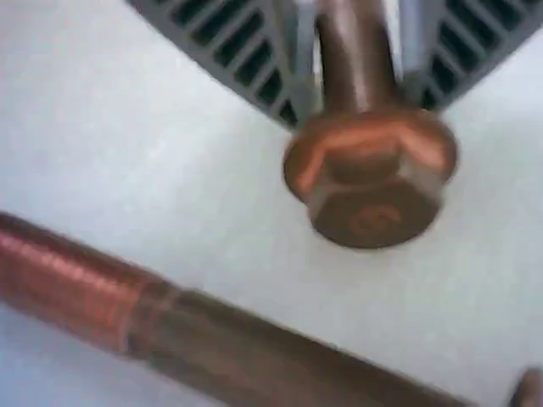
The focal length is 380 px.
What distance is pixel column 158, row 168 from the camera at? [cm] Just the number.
13.5
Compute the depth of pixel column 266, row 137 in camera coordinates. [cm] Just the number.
13.0
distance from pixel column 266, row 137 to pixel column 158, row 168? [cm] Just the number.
4.0
